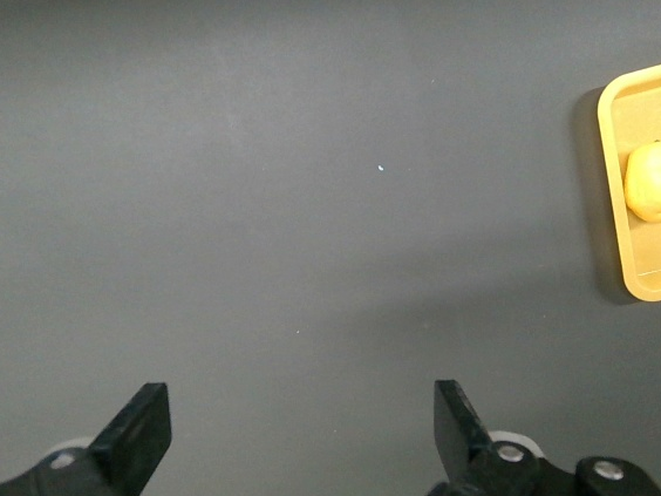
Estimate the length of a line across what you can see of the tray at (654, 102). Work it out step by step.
Physical span ≈ 26.3 cm
Opposite edges: (650, 68), (650, 300)
Apparent span = 300 - 68 = 232 px
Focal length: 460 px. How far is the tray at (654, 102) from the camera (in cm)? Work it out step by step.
Distance from the camera = focal length × physical span / apparent span = 460 × 26.3 / 232 = 52.1 cm
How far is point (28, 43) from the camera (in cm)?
52.2
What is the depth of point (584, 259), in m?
0.552
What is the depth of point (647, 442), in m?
0.590
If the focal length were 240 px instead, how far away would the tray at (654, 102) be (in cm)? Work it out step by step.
Distance from the camera = focal length × physical span / apparent span = 240 × 26.3 / 232 = 27.2 cm
